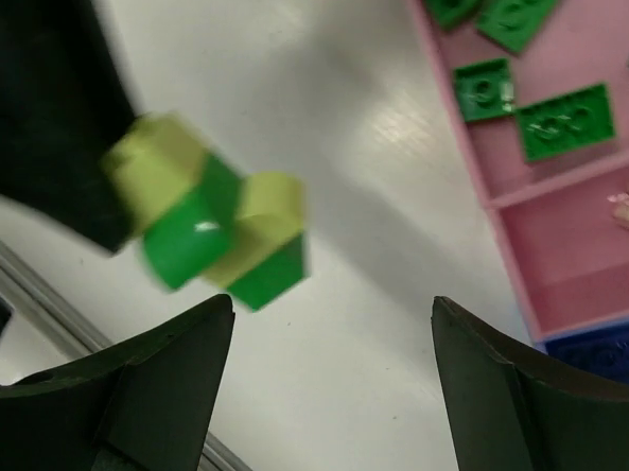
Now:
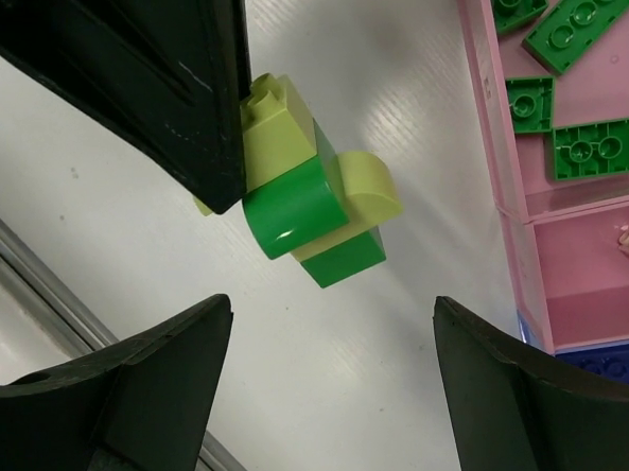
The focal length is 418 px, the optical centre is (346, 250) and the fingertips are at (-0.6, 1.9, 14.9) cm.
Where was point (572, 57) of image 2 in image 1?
[527, 35]
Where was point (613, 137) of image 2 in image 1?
[582, 107]
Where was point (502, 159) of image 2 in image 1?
[463, 149]
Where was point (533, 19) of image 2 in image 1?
[479, 4]
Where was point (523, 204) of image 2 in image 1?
[481, 189]
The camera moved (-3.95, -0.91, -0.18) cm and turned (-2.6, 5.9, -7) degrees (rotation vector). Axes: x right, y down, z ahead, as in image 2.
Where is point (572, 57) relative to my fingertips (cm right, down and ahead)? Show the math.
In image 1: (527, 35)
Lens distortion: small
Without the rotation = (527, 35) rotated by (2.6, -5.9, 7) degrees = (507, 41)
Shift in x = 507 - 572 = -65 px
Pixels from centre = 507 - 346 = 161 px
Depth = (focal length · move right - pixels from centre · move ahead) / shift = (418 · (-3.95) - 161 · (-0.18)) / (-65) = (-1651.1 - (-28.98)) / (-65) = -1622.12 / (-65) = 25.0 cm
Right of the camera ≈ 13.7 cm
Down from the camera ≈ -11.7 cm
From the fingertips = (right, down, depth) - fingertips = (13.7, -11.7, 25.0) - (-0.6, 1.9, 14.9) = (14.3, -13.6, 10.1) cm
Is that point where the fingertips would close? no
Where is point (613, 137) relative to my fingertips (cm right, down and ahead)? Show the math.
In image 1: (582, 107)
Lens distortion: small
Without the rotation = (582, 107) rotated by (2.6, -5.9, 7) degrees = (547, 120)
Shift in x = 547 - 613 = -66 px
Pixels from centre = 547 - 346 = 201 px
Depth = (focal length · move right - pixels from centre · move ahead) / shift = (418 · (-3.95) - 201 · (-0.18)) / (-66) = (-1651.1 - (-36.18)) / (-66) = -1614.92 / (-66) = 24.5 cm
Right of the camera ≈ 15.9 cm
Down from the camera ≈ -6.7 cm
From the fingertips = (right, down, depth) - fingertips = (15.9, -6.7, 24.5) - (-0.6, 1.9, 14.9) = (16.5, -8.6, 9.6) cm
Is that point where the fingertips would close? no
